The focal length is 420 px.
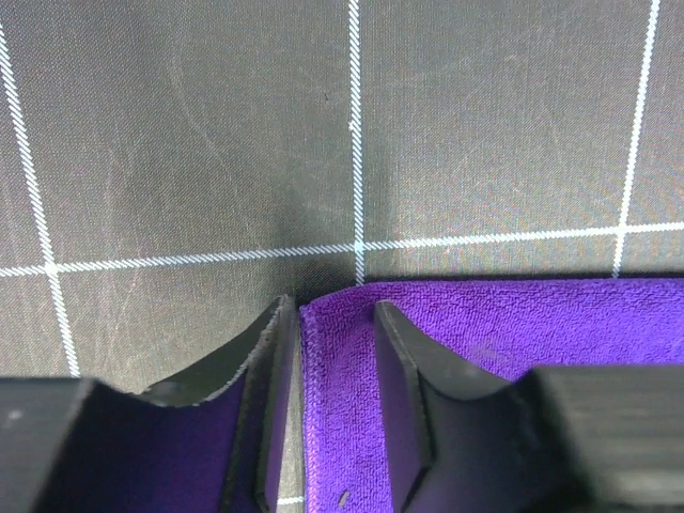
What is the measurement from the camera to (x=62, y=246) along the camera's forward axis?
0.138 metres

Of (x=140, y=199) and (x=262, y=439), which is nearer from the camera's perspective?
(x=262, y=439)

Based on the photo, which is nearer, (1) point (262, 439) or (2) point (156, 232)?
(1) point (262, 439)

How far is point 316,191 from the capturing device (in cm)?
14.4

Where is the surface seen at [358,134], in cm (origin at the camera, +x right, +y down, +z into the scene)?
(0.5, -4.2, 14.1)

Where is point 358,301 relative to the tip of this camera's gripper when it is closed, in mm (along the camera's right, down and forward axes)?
(9, -3, 2)

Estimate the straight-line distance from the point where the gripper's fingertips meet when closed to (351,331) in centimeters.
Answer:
1.0

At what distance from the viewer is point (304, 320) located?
14.5 centimetres

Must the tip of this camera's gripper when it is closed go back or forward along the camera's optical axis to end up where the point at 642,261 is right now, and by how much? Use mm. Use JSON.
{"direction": "forward", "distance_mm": 18}

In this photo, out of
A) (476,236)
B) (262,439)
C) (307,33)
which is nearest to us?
(262,439)

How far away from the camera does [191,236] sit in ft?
0.469

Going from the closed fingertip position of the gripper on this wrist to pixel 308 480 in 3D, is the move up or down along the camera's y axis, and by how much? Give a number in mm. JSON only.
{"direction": "down", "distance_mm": 69}

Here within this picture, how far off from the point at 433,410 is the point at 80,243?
0.426 ft

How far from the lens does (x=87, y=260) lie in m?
0.140

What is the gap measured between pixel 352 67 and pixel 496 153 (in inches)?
2.31

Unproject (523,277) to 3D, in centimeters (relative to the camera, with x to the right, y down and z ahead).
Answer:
(7.0, 0.7, 16.3)

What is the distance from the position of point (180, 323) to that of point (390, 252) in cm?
8.0

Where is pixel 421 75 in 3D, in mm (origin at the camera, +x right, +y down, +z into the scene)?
(26, -61, 139)

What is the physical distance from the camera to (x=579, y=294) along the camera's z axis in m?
0.158

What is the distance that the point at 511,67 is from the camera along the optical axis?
5.58 inches

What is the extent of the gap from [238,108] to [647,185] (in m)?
0.154

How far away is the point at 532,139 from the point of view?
149 mm

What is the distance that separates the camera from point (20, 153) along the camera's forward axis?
0.425 ft

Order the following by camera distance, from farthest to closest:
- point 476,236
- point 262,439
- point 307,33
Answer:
point 476,236
point 307,33
point 262,439

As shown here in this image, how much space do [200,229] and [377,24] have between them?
89 millimetres

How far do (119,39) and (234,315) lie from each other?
0.313 ft

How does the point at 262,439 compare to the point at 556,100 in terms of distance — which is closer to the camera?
the point at 262,439
